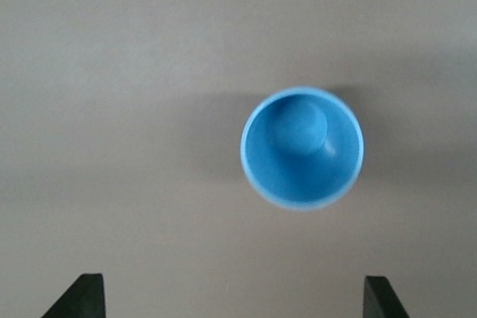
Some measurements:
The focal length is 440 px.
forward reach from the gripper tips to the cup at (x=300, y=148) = 24cm
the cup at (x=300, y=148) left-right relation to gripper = right
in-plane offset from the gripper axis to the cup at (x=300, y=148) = right 5cm and up 3cm
